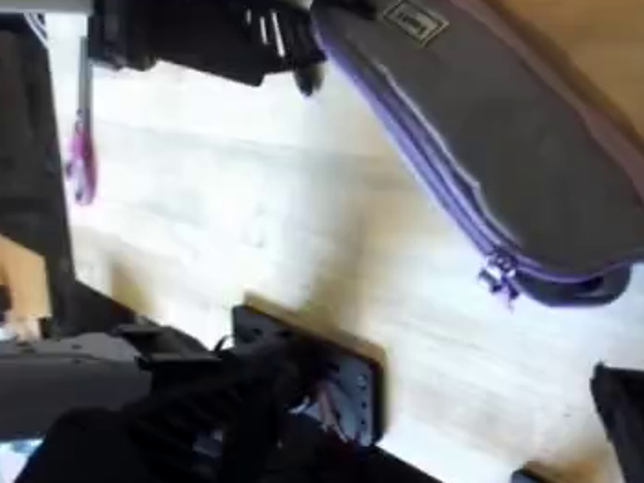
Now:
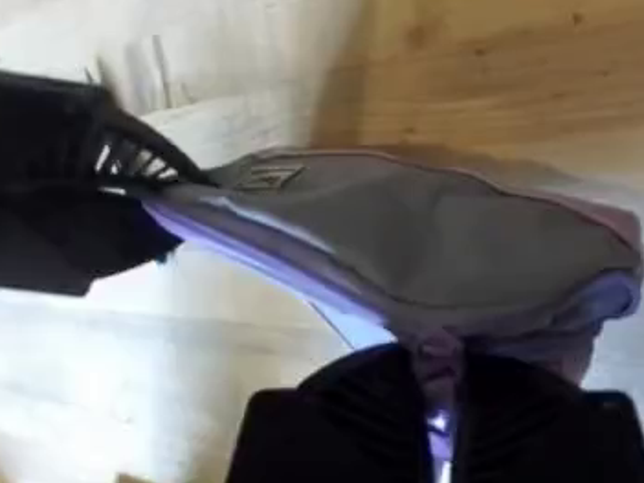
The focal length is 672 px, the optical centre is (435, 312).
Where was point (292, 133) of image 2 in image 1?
out of view
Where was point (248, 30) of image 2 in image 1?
out of view
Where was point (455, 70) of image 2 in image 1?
out of view
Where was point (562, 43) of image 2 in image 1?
out of view
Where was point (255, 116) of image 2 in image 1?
out of view
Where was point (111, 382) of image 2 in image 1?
[245, 209]
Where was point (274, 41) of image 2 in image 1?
out of view
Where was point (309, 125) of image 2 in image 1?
out of view
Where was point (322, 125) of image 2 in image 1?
out of view
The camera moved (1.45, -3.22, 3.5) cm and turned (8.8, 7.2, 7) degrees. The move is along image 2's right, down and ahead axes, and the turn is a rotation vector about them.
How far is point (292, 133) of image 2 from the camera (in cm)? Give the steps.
In image 1: out of view, so can't triangulate
Estimated depth ≈ 37.8 cm
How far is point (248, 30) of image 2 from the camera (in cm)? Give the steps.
In image 1: out of view, so can't triangulate
Estimated depth ≈ 38.4 cm
